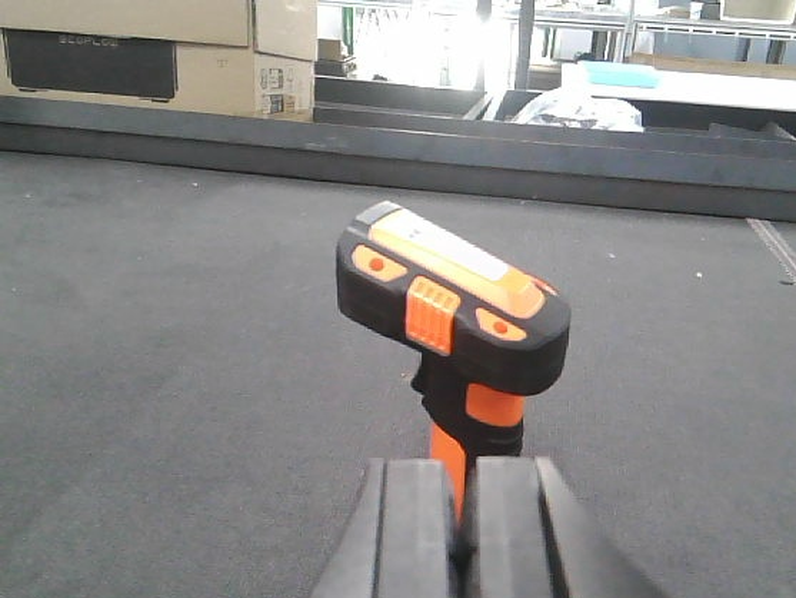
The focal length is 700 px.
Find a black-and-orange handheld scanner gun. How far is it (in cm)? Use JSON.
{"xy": [488, 325], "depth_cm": 28.4}
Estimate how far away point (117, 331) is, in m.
0.592
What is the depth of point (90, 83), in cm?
101.5
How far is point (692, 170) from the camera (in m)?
0.906
